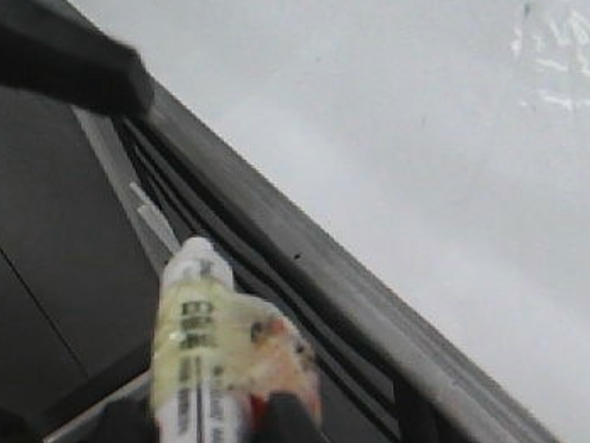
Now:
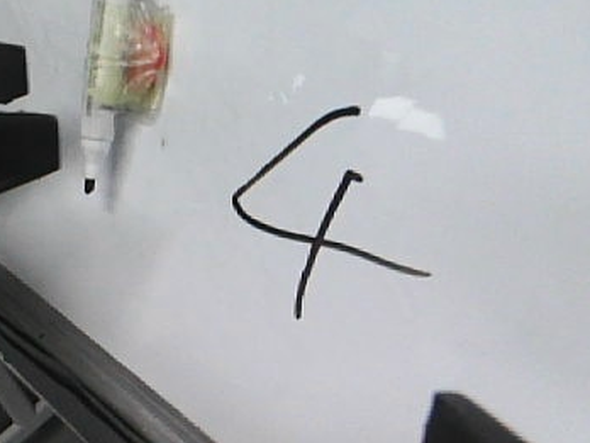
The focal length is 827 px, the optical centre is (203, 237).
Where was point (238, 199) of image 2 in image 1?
out of view
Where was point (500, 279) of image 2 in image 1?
out of view
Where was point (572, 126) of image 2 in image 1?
out of view
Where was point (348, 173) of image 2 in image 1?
out of view
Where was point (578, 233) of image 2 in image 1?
out of view
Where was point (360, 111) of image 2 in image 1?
out of view
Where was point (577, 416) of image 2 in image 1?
out of view
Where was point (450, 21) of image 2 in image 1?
out of view
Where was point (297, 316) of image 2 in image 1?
out of view
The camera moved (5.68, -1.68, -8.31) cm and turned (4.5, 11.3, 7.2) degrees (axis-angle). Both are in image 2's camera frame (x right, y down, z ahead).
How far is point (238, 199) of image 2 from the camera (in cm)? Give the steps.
Match in image 1: out of view, so can't triangulate
Depth ≈ 32.9 cm
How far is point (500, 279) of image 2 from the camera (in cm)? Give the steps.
Match in image 1: out of view, so can't triangulate
Depth ≈ 25.3 cm
